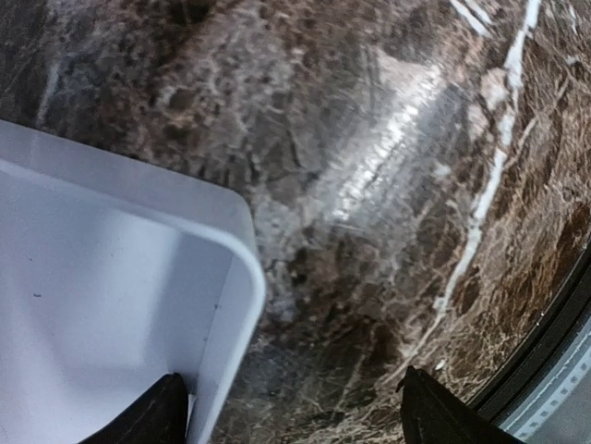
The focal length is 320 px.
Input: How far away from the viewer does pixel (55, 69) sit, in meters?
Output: 0.063
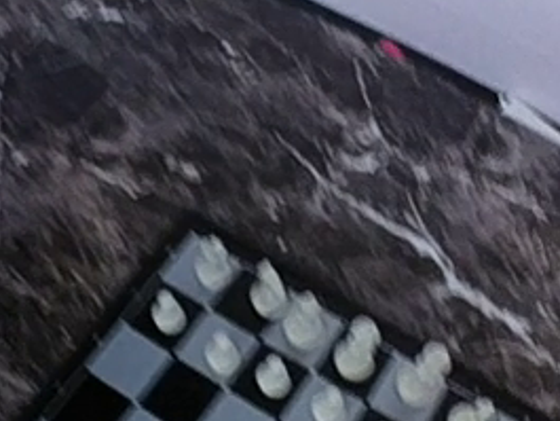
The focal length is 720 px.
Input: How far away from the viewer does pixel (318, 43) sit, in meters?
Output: 0.510
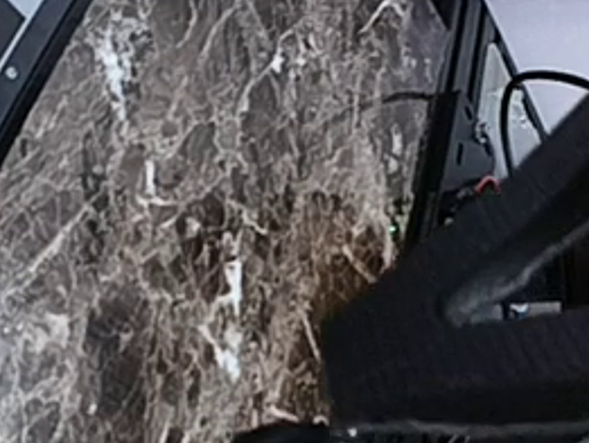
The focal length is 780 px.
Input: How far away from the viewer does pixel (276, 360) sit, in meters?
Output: 0.299
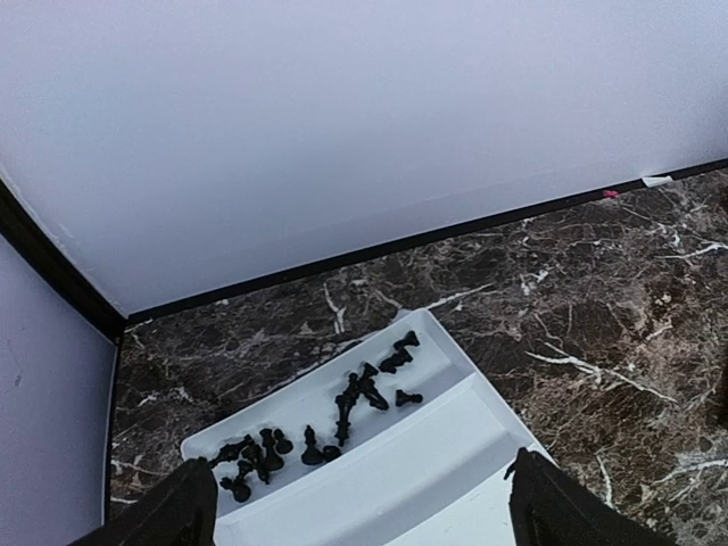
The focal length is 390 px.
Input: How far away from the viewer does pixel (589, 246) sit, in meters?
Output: 0.412
